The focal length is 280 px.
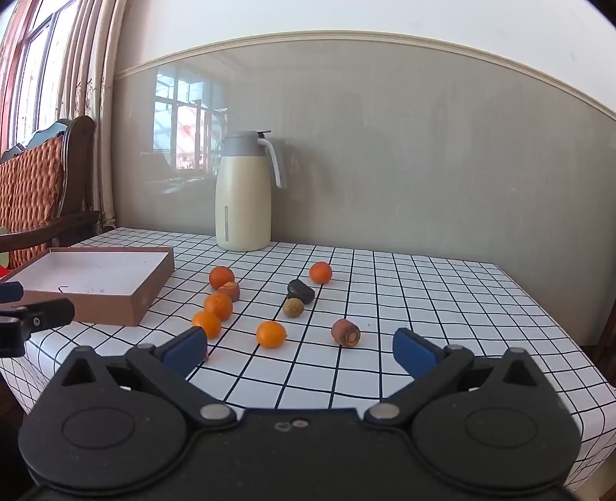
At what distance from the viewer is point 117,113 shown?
2.465 feet

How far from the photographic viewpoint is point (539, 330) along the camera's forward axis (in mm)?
336

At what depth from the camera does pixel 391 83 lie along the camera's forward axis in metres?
0.581

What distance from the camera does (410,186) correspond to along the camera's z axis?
25.67 inches

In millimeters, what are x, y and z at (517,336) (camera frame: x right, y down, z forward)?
(323, 110, 329)

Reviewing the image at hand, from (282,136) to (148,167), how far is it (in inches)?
17.76

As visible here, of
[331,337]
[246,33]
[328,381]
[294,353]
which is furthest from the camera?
[246,33]

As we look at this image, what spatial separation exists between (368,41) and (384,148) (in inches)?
11.64

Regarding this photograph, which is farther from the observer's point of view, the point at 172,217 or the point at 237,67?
the point at 172,217

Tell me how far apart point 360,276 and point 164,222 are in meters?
0.636

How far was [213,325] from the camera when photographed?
0.323 m

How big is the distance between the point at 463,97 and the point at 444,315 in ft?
1.794

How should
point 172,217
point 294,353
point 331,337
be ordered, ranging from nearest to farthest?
1. point 294,353
2. point 331,337
3. point 172,217

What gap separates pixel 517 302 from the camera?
0.431 metres

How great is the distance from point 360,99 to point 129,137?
2.413 ft

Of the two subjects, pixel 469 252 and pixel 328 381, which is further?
pixel 469 252

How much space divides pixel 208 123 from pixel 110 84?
454mm

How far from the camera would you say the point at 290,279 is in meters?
0.518

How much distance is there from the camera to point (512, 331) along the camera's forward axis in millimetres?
342

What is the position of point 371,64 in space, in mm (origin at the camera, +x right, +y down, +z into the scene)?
(174, -489, 574)

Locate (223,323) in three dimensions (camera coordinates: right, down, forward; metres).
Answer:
(-0.102, 0.081, 0.368)

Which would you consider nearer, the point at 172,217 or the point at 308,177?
the point at 308,177

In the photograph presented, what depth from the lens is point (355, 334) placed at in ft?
1.060
